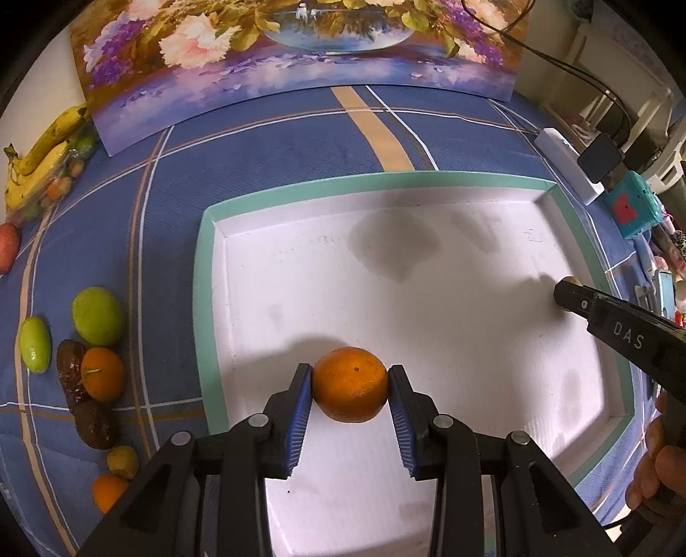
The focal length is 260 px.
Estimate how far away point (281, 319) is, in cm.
14.2
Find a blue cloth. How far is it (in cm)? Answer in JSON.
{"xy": [266, 158], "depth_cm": 17.9}
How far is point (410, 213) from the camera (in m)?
0.171
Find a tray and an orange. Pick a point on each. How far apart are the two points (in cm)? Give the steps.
Tray: pixel (206, 299), depth ≈ 12.1 cm
Orange: pixel (350, 384), depth ≈ 10.3 cm
Difference across the image ≈ 8.1 cm
Depth difference = 12.1 − 10.3 = 1.8 cm
Total distance = √(difference across the image² + depth difference²) = √(8.1² + 1.8²) = 8.3 cm
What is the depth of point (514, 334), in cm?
14.9
